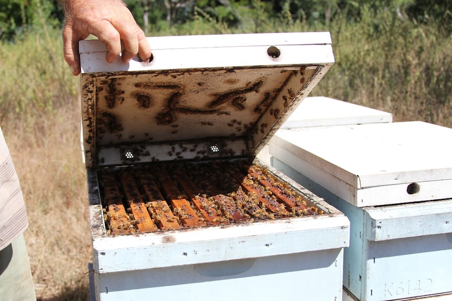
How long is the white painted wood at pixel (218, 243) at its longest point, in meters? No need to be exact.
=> 0.41 meters
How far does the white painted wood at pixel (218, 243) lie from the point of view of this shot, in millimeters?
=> 1092 millimeters
